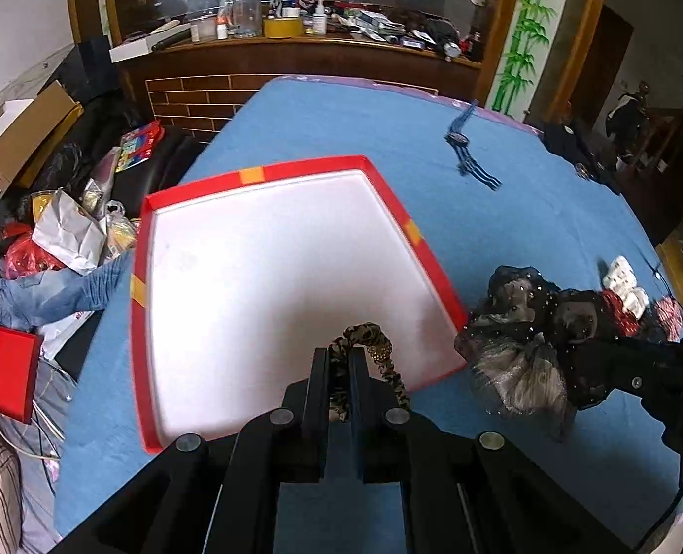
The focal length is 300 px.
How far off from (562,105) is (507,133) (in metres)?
0.370

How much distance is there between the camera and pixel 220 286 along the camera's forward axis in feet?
0.828

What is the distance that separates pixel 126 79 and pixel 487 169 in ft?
4.010

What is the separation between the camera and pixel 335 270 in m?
0.272

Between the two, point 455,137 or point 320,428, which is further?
point 455,137

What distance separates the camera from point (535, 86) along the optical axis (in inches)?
27.37

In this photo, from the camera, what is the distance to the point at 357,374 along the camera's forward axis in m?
0.098

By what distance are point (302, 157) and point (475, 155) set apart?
285mm

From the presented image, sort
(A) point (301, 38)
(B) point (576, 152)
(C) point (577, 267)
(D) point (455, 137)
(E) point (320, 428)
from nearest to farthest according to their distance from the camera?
1. (E) point (320, 428)
2. (C) point (577, 267)
3. (D) point (455, 137)
4. (B) point (576, 152)
5. (A) point (301, 38)

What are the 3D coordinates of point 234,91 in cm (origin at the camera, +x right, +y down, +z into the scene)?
(-31.7, -55.2, 73.8)

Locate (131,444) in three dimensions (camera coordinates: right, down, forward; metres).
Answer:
(-0.167, 0.133, 0.170)

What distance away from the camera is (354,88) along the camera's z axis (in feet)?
1.808

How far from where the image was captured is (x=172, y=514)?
0.132 feet

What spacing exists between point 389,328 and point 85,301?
2.417ft

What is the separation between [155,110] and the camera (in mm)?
838

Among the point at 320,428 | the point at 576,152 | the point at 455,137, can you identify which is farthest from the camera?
the point at 576,152

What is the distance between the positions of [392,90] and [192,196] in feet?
1.615

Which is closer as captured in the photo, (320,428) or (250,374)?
(320,428)

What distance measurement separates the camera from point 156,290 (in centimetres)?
24.3

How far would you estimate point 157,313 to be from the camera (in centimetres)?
23.1

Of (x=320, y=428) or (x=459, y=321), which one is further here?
(x=459, y=321)

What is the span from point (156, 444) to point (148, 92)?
114.6 centimetres

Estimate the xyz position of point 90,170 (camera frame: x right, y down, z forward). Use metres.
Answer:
(-0.748, -0.321, 0.631)
